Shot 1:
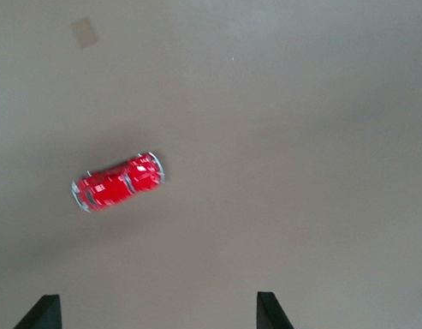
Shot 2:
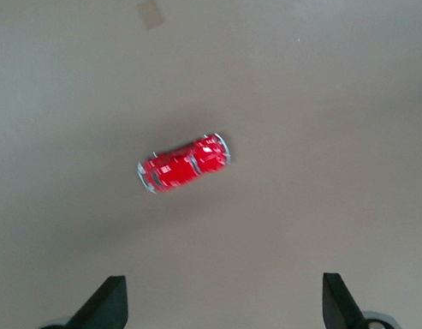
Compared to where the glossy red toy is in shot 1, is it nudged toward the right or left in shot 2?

Right.

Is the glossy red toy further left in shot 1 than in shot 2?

Yes.

